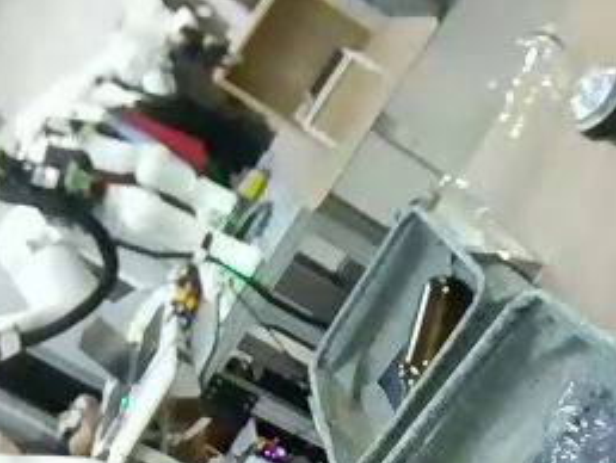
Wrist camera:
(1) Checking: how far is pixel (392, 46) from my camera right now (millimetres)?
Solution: Roughly 2245 mm.
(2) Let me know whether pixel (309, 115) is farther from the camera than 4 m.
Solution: No.
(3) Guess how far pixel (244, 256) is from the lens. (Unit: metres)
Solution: Roughly 2.359 m.
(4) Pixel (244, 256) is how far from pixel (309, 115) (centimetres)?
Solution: Roughly 41.7 cm.
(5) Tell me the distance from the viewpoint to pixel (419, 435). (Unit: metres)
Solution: Roughly 0.616 m.
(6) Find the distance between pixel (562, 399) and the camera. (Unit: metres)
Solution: Roughly 0.586 m.
